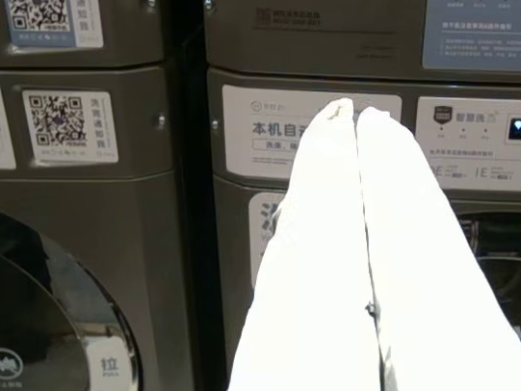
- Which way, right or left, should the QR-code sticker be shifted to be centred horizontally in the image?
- Right
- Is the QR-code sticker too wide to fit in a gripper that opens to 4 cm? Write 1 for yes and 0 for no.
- 1
